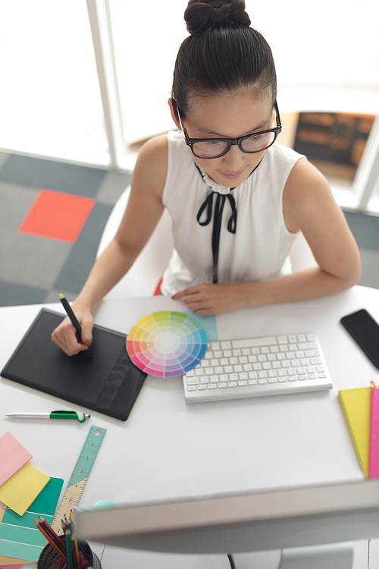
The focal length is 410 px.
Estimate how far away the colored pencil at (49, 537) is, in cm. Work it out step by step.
Edge pixels: (33, 518), (67, 559)
Actual size across the view ~ 8.4 cm
Apparent size = sqrt((67 - 33)**2 + (559 - 518)**2) = 53 px
Distance from the camera = focal length * actual size / apparent size = 410 * 8.4 / 53 = 65.0 cm
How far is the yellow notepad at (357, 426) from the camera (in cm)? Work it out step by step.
Edge pixels: (365, 387), (365, 477)
Actual size across the view ~ 18.9 cm
Apparent size = 477 - 387 = 90 px
Distance from the camera = focal length * actual size / apparent size = 410 * 18.9 / 90 = 86.1 cm
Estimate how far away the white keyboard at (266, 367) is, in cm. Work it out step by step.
Edge pixels: (182, 378), (327, 365)
Actual size across the view ~ 32.5 cm
Apparent size = sqrt((327 - 182)**2 + (378 - 365)**2) = 146 px
Distance from the camera = focal length * actual size / apparent size = 410 * 32.5 / 146 = 91.3 cm
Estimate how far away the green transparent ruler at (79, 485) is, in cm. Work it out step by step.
Edge pixels: (100, 427), (56, 533)
Actual size across the view ~ 22.4 cm
Apparent size = sqrt((100 - 56)**2 + (533 - 427)**2) = 115 px
Distance from the camera = focal length * actual size / apparent size = 410 * 22.4 / 115 = 79.9 cm
